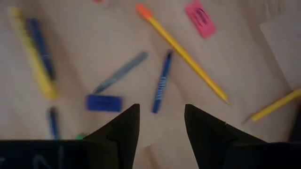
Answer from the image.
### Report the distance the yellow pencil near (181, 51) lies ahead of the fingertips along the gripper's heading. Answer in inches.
4.4 inches.

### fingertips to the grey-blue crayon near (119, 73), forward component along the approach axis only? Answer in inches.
4.1 inches.

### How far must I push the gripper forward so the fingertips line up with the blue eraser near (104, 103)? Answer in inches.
3.4 inches.

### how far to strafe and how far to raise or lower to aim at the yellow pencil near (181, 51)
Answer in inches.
Right by 1.2 inches, up by 1.1 inches.

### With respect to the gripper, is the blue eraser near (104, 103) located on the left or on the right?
Left.

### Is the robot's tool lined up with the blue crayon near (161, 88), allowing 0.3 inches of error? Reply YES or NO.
NO.

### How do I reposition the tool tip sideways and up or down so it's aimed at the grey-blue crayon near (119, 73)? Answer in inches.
Left by 2.1 inches, up by 0.0 inches.

